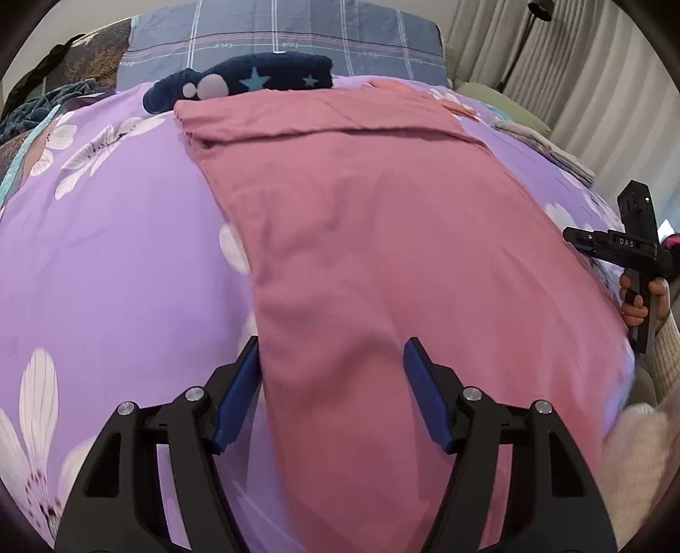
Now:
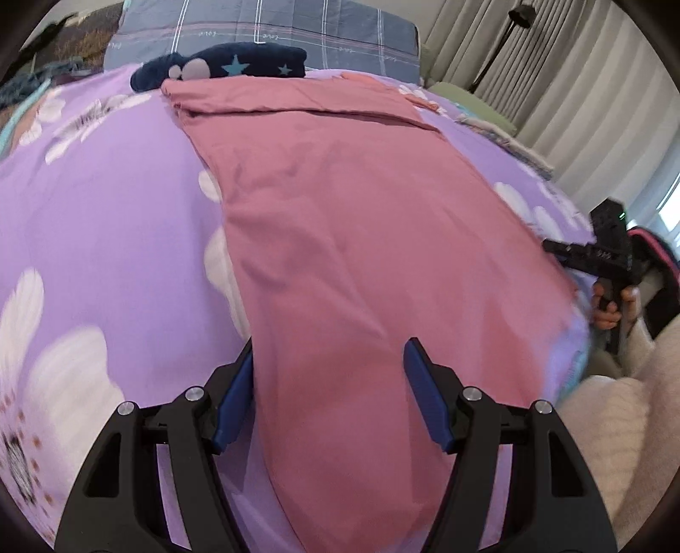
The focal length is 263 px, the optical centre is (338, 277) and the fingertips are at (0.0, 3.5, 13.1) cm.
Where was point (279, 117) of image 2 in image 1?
[310, 141]
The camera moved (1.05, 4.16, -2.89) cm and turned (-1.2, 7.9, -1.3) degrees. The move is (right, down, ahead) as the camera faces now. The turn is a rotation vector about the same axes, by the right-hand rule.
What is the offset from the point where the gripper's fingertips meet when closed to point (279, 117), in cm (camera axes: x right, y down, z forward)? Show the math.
Match in image 1: (310, 141)
Lens distortion: too large to triangulate
Estimated depth ≈ 24.9 cm
Right of the camera ≈ -6.6 cm
Down from the camera ≈ -17.8 cm
From the fingertips = (right, down, depth) − fingertips = (-6.6, -17.8, 24.9) − (0.0, 3.5, 13.1) = (-6.6, -21.3, 11.8) cm
Between the fingers? no
